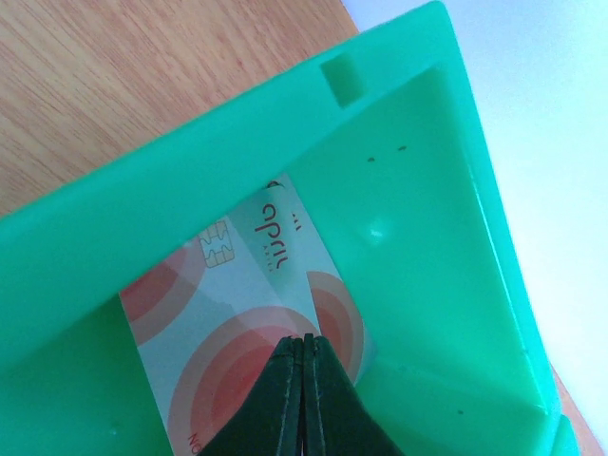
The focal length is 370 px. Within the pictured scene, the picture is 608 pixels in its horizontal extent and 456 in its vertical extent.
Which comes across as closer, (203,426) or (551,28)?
(203,426)

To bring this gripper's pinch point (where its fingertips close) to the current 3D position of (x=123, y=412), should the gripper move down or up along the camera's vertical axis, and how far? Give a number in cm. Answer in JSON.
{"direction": "down", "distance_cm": 2.0}

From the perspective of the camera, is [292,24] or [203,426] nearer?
[203,426]

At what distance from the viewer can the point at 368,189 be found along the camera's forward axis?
0.10m

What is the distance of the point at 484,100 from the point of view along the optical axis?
16.9cm

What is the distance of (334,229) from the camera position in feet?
0.38

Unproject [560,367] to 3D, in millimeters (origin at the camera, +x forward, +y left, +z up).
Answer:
(328, -231, -127)

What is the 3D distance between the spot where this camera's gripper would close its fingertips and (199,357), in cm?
2.7

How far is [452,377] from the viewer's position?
4.72 inches

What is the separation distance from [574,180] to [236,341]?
0.571 ft

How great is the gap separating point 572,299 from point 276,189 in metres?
0.24

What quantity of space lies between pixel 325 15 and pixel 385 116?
10.4cm

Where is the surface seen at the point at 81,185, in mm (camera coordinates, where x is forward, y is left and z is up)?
(36, 22, 4)

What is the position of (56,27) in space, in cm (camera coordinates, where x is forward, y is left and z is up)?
(9.9, 6.5, 5.3)

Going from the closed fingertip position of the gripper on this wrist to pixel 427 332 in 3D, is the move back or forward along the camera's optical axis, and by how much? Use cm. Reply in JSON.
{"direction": "forward", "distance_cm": 2.0}

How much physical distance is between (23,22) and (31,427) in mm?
103

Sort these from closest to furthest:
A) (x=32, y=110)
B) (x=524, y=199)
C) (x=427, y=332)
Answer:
(x=32, y=110) → (x=427, y=332) → (x=524, y=199)

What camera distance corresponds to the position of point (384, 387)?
0.440 ft

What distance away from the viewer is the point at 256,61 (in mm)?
139

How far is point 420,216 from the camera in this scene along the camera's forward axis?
0.09 m

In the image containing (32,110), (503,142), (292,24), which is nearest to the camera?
(32,110)

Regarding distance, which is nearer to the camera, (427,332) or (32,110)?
(32,110)

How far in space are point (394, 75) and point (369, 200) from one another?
0.140 ft

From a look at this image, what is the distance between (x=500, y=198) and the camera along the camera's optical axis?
0.271ft

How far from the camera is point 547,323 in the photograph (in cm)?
28.4

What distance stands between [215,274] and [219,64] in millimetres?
76

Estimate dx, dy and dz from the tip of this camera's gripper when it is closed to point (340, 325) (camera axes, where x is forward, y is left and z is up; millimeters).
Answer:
(35, -13, -1)
